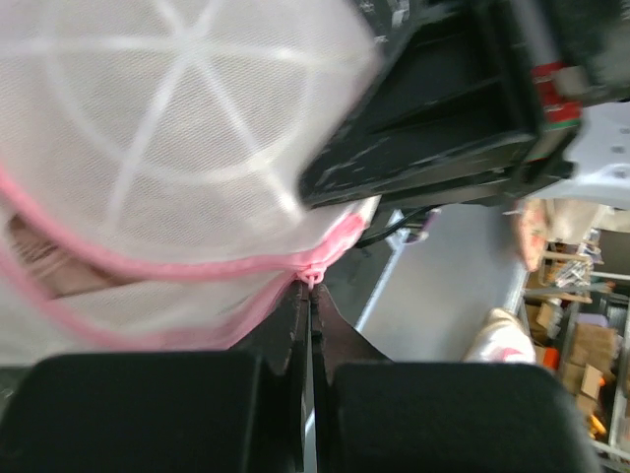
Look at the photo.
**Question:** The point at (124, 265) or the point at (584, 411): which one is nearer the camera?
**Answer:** point at (124, 265)

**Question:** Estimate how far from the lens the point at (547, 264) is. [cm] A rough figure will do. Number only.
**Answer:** 352

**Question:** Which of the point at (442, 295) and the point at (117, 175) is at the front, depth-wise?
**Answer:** point at (117, 175)

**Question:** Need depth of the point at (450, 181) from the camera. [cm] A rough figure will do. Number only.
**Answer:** 15

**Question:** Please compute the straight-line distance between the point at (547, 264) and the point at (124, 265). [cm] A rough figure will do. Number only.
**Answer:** 404

